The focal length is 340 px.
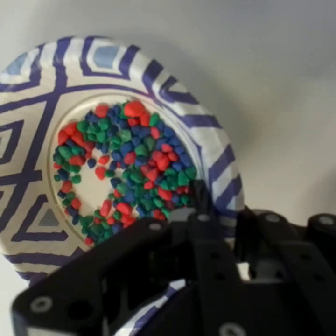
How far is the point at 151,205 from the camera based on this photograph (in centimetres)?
20.1

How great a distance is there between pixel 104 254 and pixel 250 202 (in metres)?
0.120

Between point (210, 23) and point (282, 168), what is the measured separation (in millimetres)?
87

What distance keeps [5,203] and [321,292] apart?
0.559 ft

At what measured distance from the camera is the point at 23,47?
0.194 meters

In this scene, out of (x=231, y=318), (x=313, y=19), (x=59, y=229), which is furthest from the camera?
(x=59, y=229)

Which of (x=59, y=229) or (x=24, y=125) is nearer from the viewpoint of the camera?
(x=24, y=125)

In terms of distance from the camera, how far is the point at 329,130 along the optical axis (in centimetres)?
18.4

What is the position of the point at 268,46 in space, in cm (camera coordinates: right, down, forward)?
(5.0, -6.1, 17.4)

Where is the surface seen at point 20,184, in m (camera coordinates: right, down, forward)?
(-0.088, 0.010, 0.199)

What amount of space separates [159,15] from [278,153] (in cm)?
9.6

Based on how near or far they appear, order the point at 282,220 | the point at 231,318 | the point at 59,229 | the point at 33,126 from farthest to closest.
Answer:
the point at 59,229
the point at 33,126
the point at 282,220
the point at 231,318

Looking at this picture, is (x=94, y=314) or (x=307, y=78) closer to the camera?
(x=94, y=314)

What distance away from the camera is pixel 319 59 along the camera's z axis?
173mm

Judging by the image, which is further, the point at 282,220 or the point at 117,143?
the point at 117,143

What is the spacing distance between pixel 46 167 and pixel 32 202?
0.91 inches

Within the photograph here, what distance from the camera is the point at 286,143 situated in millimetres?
189

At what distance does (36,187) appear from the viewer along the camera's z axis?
20.6cm

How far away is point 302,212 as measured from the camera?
20.1 cm

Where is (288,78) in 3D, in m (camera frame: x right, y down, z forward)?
(0.060, -0.045, 0.178)

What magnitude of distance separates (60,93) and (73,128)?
26mm

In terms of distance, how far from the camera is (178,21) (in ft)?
0.580

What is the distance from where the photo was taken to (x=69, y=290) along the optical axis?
88 millimetres
